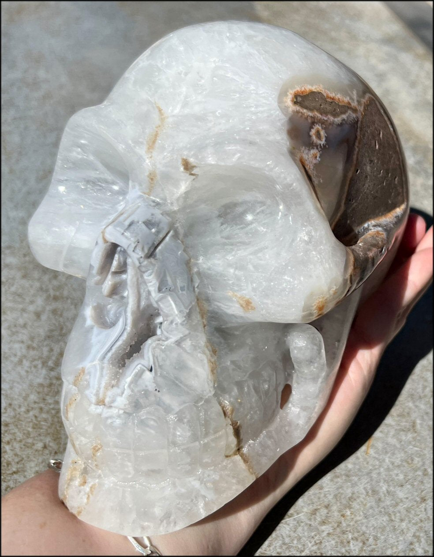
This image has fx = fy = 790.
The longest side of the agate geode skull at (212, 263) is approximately 17.5 cm.
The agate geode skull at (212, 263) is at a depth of 26.4 cm.
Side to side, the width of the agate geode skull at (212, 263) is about 11.0 cm.
